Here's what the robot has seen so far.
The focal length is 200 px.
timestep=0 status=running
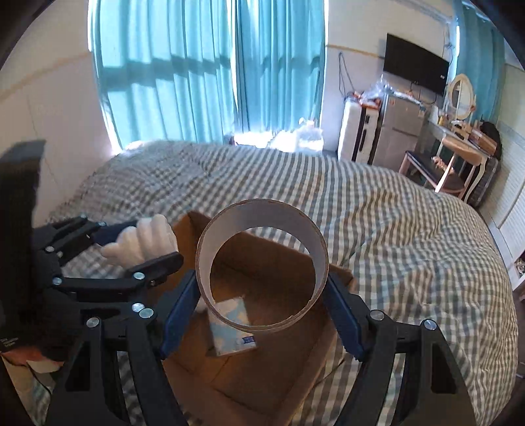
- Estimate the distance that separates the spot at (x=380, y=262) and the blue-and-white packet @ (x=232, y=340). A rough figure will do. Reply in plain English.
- 10 inches
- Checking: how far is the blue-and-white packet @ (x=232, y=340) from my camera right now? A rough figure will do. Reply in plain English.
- Roughly 9 inches.
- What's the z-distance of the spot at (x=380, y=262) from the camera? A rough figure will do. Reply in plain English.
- Roughly 11 inches from the viewpoint.
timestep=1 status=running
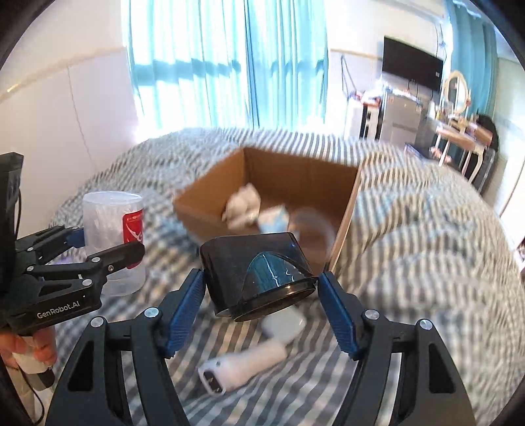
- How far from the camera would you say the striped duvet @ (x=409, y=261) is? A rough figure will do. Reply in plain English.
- Approximately 9 inches.
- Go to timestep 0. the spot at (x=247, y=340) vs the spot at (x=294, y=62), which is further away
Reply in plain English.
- The spot at (x=294, y=62) lies farther out.
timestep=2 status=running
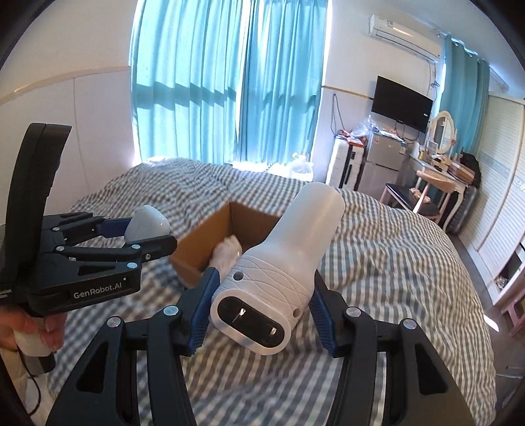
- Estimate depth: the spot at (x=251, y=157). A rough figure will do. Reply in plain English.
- 99 inches from the camera.
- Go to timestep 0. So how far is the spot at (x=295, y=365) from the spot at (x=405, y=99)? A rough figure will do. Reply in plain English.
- roughly 75 inches
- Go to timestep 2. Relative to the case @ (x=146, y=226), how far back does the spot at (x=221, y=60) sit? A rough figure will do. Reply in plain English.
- Roughly 49 inches.
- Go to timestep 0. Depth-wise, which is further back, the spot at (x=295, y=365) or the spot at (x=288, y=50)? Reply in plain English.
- the spot at (x=288, y=50)
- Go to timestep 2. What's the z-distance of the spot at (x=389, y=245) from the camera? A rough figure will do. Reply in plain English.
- Around 18 inches.
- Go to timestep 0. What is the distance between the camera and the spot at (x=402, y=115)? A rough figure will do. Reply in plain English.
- It's 49 inches away.
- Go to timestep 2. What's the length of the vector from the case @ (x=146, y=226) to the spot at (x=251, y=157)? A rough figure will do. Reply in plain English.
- They're about 98 inches apart.
